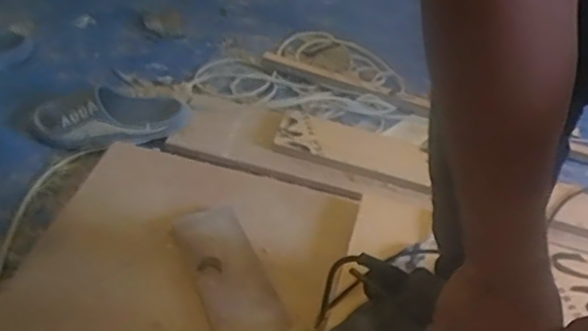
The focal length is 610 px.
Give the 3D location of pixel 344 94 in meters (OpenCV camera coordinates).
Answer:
(0.102, -0.142, 1.227)

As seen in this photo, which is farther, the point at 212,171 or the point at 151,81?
the point at 151,81

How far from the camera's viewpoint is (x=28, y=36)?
1196 mm

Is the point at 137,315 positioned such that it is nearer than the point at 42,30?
Yes

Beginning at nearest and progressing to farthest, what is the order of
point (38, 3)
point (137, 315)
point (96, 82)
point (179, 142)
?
point (137, 315), point (179, 142), point (96, 82), point (38, 3)

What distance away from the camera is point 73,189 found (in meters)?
0.989

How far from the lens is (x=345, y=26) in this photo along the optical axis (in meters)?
1.512

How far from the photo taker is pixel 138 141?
1042mm

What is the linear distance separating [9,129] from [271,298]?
20.84 inches

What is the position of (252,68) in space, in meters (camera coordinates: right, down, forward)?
(-0.087, -0.204, 1.292)

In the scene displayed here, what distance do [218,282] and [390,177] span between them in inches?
15.04

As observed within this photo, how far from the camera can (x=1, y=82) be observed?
1.102m

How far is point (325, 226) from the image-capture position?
0.958m

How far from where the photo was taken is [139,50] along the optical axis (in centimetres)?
127.0

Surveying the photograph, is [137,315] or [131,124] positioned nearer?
[137,315]

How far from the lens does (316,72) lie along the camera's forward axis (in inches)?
50.94

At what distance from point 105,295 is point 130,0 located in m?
0.821

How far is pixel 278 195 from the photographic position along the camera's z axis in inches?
39.24

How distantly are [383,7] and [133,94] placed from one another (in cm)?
74.3

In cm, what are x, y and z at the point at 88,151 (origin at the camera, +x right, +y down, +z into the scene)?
(-34.7, -2.4, 103.3)

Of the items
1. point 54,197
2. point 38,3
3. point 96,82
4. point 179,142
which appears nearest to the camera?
point 54,197

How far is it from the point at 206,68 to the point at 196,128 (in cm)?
19.9

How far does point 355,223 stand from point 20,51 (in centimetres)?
72.2
